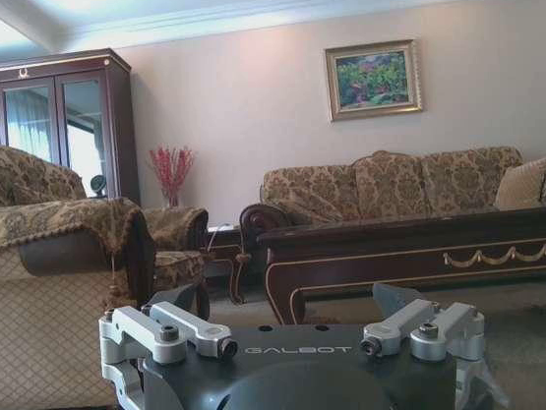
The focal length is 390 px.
Operator: Let me know the depth of the spot at pixel 468,63. Report lengths in metres.
Robot: about 3.39 m
Operator: how far the spot at pixel 4,366 from the spot at pixel 512,231
Report lengths in metres.
Robot: about 1.67 m
Operator: From where this photo was taken, how far away is the spot at pixel 329,153 (metres)?
Robot: about 3.44 m
Operator: farther from camera: the spot at pixel 164,112 or the spot at pixel 512,231?
Robot: the spot at pixel 164,112
Operator: Quick one: depth of the spot at pixel 15,346 (metres)?
Robot: about 1.16 m
Operator: Camera-to-spot at pixel 190,191 range (metres)?
Robot: about 3.49 m
